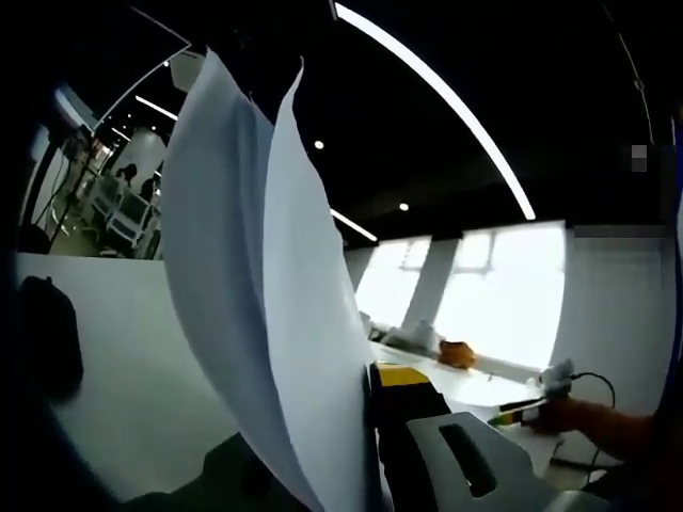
Input: Hey, which is nearer the camera, the point at [490, 185] or the point at [401, 300]?
Output: The point at [490, 185], by the look of it.
Input: When you look at this picture and think about how far things are from the camera, which would you say is nearer, the point at [427, 186] or the point at [388, 246]?
Output: The point at [427, 186] is closer.
Input: How distant is the point at [401, 300] from the point at [427, 186] in m?
Output: Roughly 1.95 m.
Input: Estimate depth: the point at [515, 224]. I need it in m.
Output: I'd estimate 2.68 m.
Input: What is the depth value of the point at [487, 324] in m?
Output: 2.39 m.
Input: distance from camera to the point at [410, 185] in m?
Output: 3.15 m, roughly.
Input: If you stretched a string from the point at [388, 246] straight to the point at [487, 324], how long would it be in m?
Output: I get 2.93 m.
